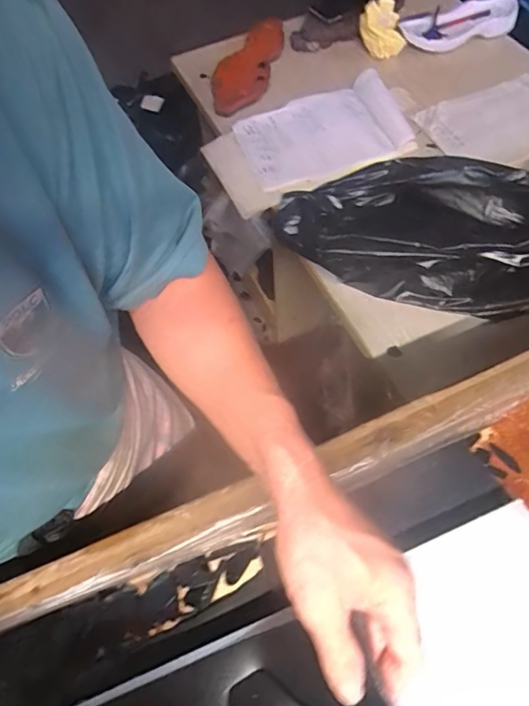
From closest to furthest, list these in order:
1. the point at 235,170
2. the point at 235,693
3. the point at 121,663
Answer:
the point at 235,693, the point at 121,663, the point at 235,170

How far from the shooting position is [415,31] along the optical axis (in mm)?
984

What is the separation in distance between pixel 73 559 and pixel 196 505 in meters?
0.105

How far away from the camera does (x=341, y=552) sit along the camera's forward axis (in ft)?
0.849

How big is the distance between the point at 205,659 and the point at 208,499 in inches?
4.32

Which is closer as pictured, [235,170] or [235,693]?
[235,693]

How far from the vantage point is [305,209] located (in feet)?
1.909

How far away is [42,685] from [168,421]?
30.0cm

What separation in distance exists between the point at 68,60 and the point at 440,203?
0.588 meters

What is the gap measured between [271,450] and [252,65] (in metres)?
0.937

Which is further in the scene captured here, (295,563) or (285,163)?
(285,163)

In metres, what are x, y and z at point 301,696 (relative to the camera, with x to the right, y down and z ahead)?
(0.024, 0.221, 0.295)

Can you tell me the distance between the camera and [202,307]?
0.348 meters

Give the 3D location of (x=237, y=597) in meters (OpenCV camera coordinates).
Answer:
(-0.021, 0.191, 0.359)

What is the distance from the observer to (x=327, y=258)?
630 mm

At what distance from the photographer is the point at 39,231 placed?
23.9 centimetres

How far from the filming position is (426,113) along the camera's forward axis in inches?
35.31

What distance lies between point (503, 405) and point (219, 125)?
77.1 cm

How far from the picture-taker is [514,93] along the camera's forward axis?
902mm

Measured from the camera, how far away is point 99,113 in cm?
25.4

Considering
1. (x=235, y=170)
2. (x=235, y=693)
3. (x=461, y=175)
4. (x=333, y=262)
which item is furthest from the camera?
(x=235, y=170)

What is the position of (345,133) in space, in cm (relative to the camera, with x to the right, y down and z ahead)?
(15.6, -42.1, 88.0)

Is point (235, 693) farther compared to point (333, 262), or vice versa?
point (333, 262)
